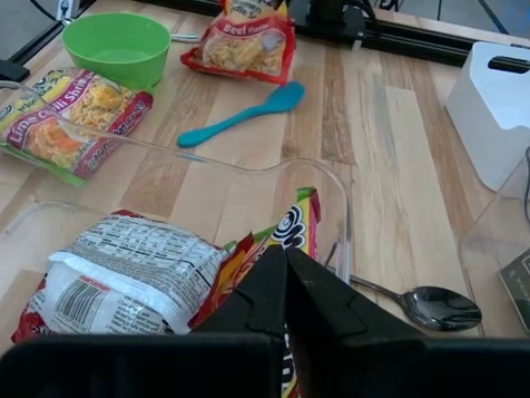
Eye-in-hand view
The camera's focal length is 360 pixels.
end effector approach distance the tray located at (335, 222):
21 cm
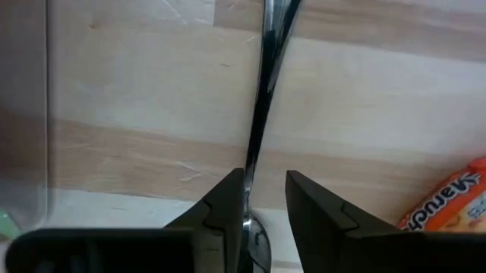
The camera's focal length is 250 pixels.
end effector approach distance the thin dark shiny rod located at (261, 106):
2 cm
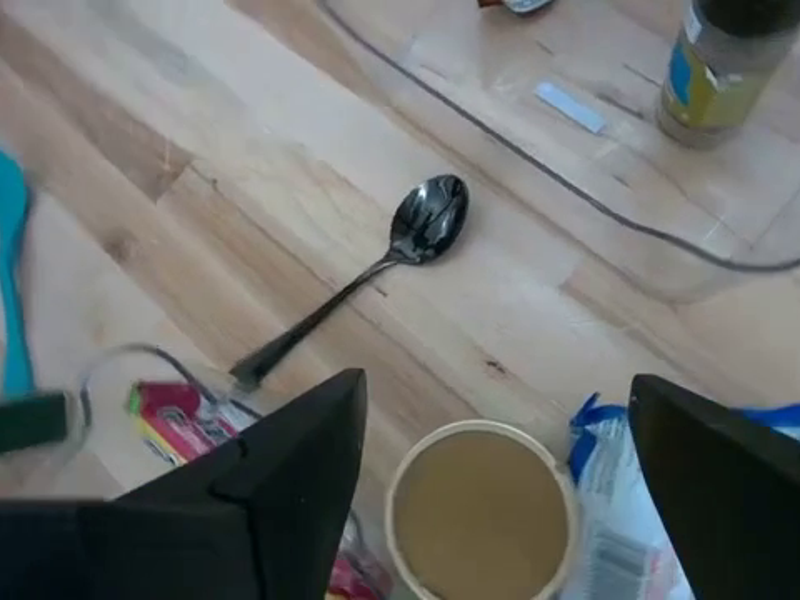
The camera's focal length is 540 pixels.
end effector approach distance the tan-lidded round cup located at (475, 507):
4 cm
